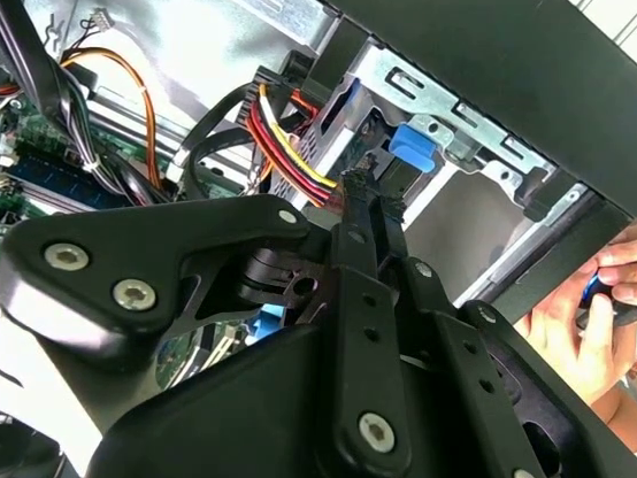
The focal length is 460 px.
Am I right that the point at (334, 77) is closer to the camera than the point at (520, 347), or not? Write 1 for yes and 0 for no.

0

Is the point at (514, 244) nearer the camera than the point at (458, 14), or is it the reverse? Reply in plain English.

the point at (458, 14)

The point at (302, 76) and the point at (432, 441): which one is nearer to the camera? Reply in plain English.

The point at (432, 441) is nearer the lens.

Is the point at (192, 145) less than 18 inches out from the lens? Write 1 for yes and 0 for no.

1

